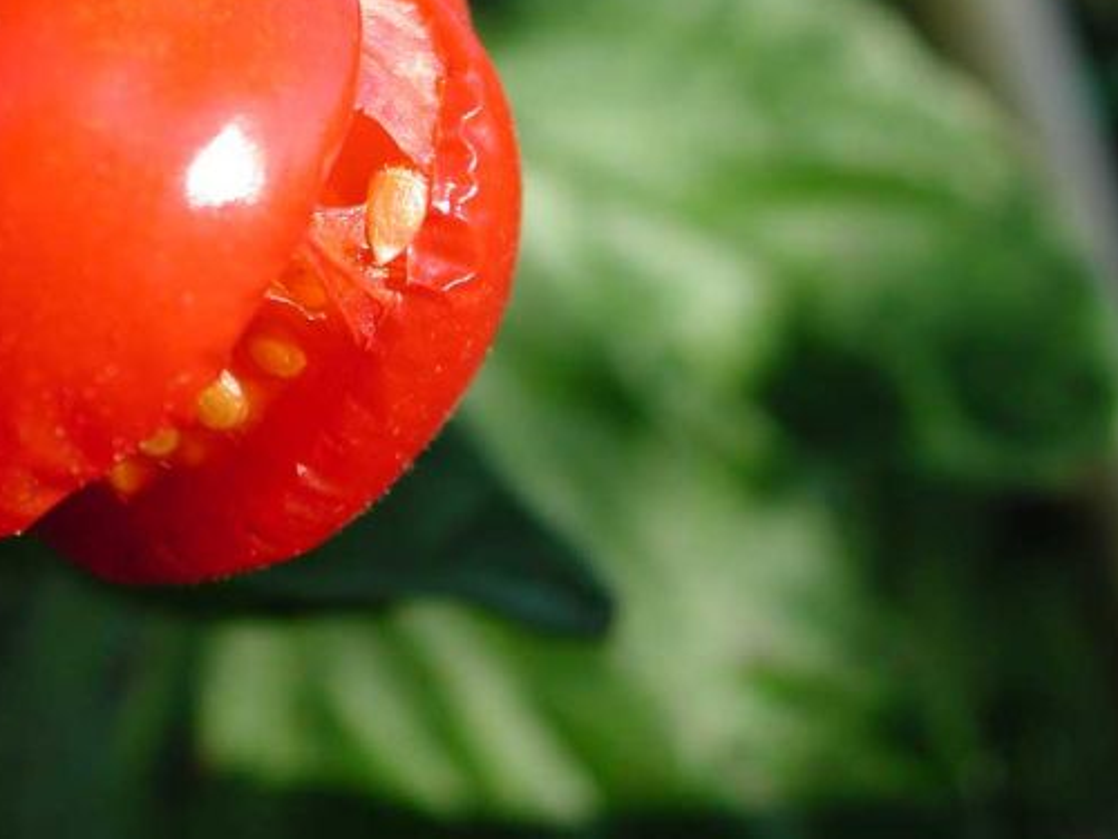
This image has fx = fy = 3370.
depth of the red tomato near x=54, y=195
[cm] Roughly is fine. About 11 cm
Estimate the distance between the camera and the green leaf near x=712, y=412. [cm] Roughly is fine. About 20 cm
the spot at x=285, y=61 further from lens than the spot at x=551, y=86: No
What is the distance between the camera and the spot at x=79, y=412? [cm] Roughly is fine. About 11 cm
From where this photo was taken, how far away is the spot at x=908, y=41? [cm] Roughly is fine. About 22 cm
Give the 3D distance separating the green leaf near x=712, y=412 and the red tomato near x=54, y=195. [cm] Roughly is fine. About 10 cm
